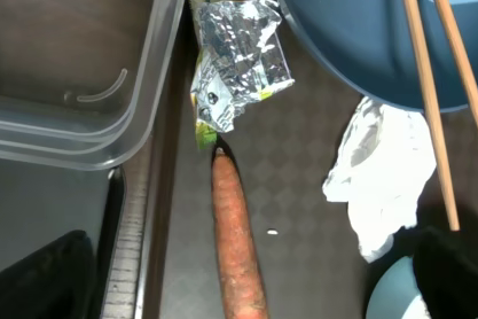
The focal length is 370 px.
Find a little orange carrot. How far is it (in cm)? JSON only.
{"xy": [243, 296], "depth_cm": 21.7}
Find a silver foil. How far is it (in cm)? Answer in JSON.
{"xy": [243, 72], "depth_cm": 22.6}
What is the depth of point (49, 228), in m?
0.208
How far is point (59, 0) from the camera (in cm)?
20.3
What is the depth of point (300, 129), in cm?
24.6
